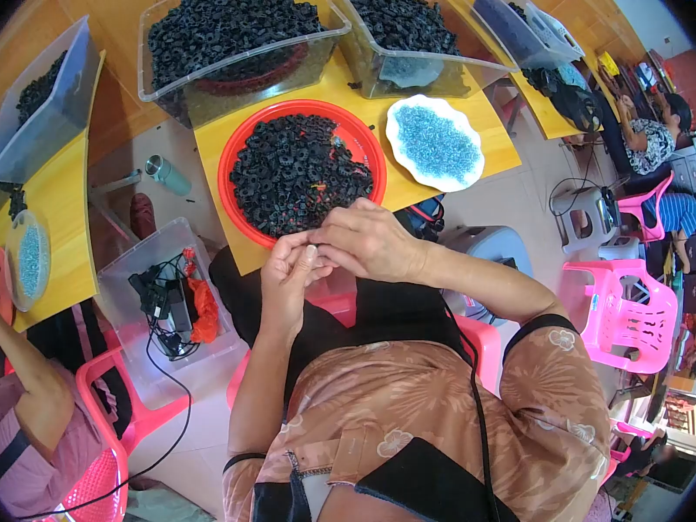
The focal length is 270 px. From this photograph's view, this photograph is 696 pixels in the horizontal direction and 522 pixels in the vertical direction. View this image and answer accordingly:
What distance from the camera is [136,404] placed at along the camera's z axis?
479 millimetres

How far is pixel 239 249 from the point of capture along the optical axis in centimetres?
36.6

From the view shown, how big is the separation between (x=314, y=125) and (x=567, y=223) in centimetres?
139.0

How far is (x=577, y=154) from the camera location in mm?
1156

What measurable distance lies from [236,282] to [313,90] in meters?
0.38

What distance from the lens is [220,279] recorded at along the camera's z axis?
461 mm

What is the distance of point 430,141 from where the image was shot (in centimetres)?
40.3

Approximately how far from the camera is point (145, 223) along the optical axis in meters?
0.75

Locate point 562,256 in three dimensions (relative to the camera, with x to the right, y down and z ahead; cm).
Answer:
(123.2, -3.3, 118.3)

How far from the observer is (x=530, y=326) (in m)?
0.27

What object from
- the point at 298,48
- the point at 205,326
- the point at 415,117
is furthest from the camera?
the point at 205,326

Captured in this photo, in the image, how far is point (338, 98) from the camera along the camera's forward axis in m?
0.42

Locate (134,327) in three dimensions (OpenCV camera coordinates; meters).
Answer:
(-0.539, 0.167, 0.507)

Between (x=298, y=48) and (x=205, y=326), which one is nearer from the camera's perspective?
(x=298, y=48)

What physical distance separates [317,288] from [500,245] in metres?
0.58

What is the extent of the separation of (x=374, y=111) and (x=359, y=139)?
0.08m

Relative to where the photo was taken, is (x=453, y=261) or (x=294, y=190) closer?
(x=453, y=261)

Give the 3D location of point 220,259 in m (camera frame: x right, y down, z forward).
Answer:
(-0.234, -0.003, 0.457)

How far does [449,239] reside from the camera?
93.1 cm

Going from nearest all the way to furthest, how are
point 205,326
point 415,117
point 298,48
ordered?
point 298,48 < point 415,117 < point 205,326

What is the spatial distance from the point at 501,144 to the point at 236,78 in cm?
51.7

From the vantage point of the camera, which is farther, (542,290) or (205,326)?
(205,326)

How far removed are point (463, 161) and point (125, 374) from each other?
90.5 cm
